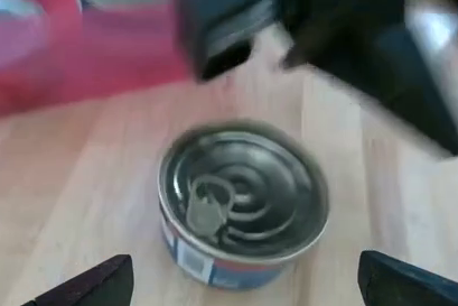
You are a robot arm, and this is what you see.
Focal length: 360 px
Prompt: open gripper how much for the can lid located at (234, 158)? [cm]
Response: 7.8 cm

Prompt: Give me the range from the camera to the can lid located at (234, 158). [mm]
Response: 178 mm

